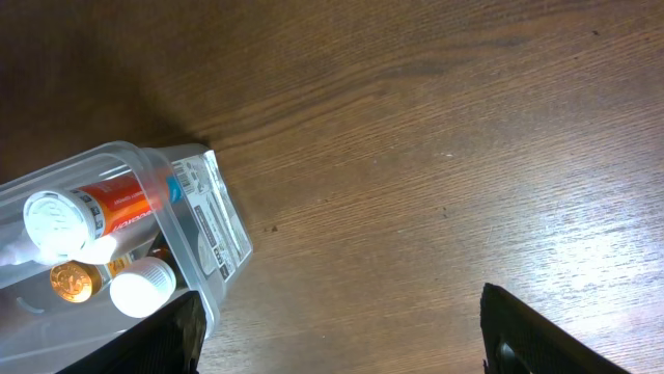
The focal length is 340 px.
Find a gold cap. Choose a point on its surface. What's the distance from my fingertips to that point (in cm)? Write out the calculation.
Where the fingertips would meet: pixel (328, 309), depth ~ 9.5 cm
Gold cap: pixel (75, 275), depth ~ 26.9 cm
Forward = object depth - fingertip depth = 26.9 - 9.5 = 17.4 cm
Right of the fingertips ~ -20.5 cm
Down from the fingertips ~ 3.8 cm
Distance = sqrt(forward**2 + right**2 + down**2) = sqrt(17.4**2 + (-20.5)**2 + 3.8**2) = 27.2 cm
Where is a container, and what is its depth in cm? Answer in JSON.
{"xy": [52, 328], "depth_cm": 36.7}
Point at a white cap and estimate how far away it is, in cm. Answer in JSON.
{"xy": [143, 285], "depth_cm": 18.6}
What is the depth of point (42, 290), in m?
0.356
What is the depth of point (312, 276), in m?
0.297
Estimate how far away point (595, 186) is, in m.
0.241
